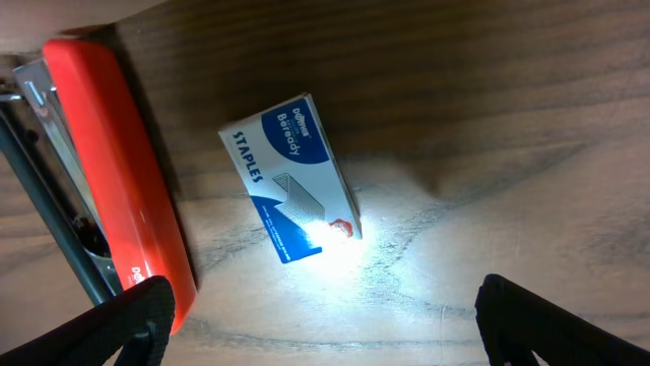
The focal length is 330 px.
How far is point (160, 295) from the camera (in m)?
0.092
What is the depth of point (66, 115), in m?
0.096
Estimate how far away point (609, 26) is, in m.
0.102
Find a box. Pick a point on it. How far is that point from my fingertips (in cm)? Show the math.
Where the fingertips would meet: at (321, 302), depth ≈ 9.5 cm
Box: at (276, 143), depth ≈ 10.2 cm
Ahead = object depth − fingertip depth = 10.2 − 9.5 = 0.7 cm
Right of the fingertips ≈ -1.4 cm
Down from the fingertips ≈ -4.6 cm
Distance = √(ahead² + right² + down²) = √(0.7² + (-1.4)² + (-4.6)²) = 4.9 cm
